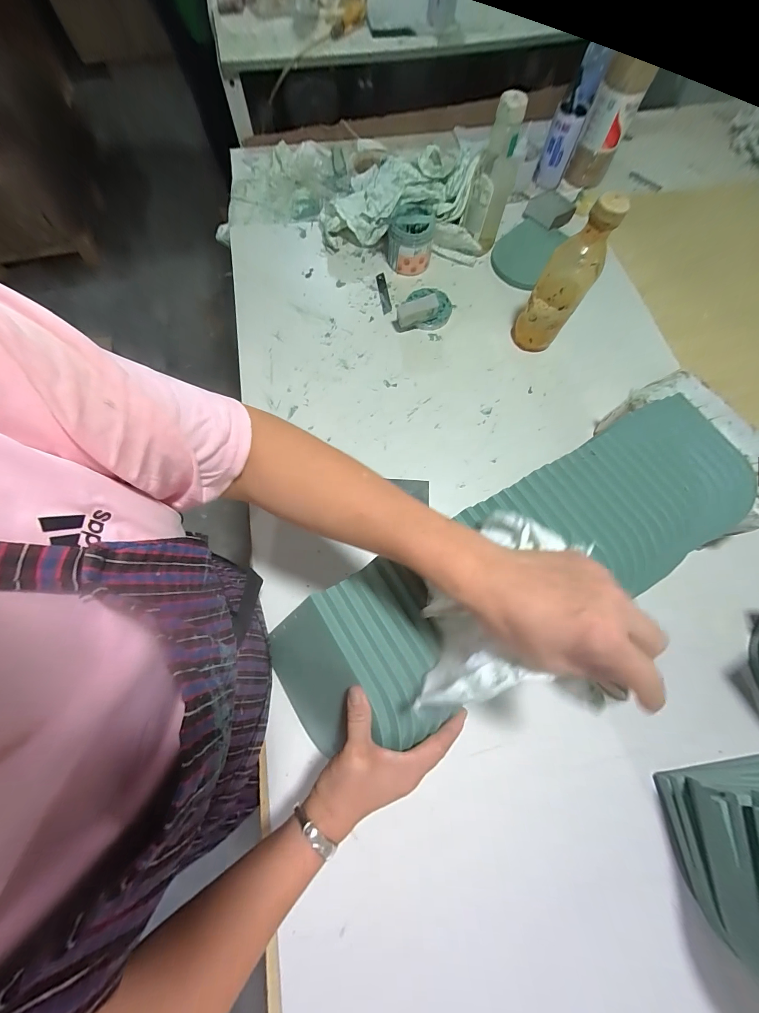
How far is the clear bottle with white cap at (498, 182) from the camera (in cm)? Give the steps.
Endpoints: (524, 92), (474, 239)
Actual size ≈ 26.0 cm
Size in the image = √((524 - 474)² + (239 - 92)²) = 155 px
Focal length ≈ 340 px
Depth = focal length · actual size / size in the image = 340 · 26.0 / 155 = 57.0 cm
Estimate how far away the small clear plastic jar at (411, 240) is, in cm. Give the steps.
Endpoints: (415, 205), (404, 276)
Actual size ≈ 12.9 cm
Size in the image = √((415 - 404)² + (276 - 205)²) = 72 px
Depth = focal length · actual size / size in the image = 340 · 12.9 / 72 = 60.9 cm
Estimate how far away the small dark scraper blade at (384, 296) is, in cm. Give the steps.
Endpoints: (379, 273), (388, 313)
Actual size ≈ 7.6 cm
Size in the image = √((388 - 379)² + (313 - 273)²) = 41 px
Depth = focal length · actual size / size in the image = 340 · 7.6 / 41 = 63.0 cm
